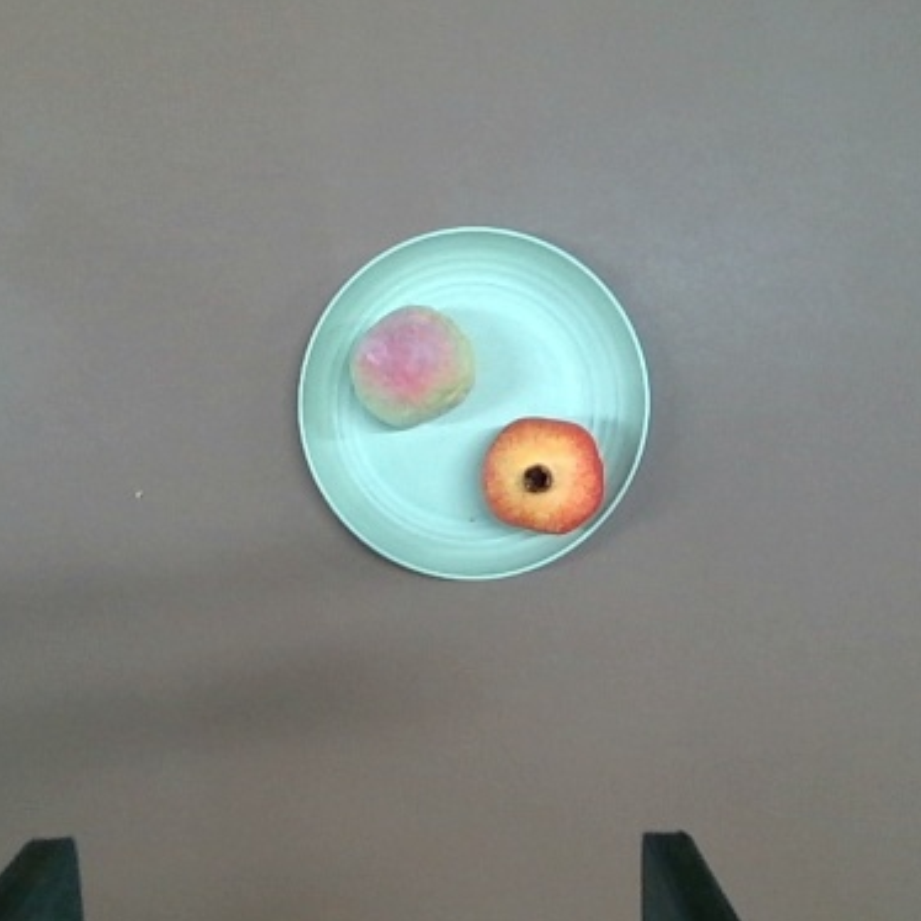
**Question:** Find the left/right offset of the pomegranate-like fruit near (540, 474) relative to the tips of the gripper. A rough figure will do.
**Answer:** Around 8cm right.

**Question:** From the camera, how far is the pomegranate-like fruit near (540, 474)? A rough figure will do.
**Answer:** Close to 57cm.

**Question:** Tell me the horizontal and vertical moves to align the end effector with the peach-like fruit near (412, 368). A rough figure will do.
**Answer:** I'd say 1cm right and 9cm up.

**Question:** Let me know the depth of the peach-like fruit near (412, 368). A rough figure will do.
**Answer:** About 57cm from the camera.

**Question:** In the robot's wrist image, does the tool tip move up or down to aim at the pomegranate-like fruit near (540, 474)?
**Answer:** Head up to aim at the pomegranate-like fruit near (540, 474).

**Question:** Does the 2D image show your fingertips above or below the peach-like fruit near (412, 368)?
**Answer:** The fingertips appear below the peach-like fruit near (412, 368) in the 2D image.

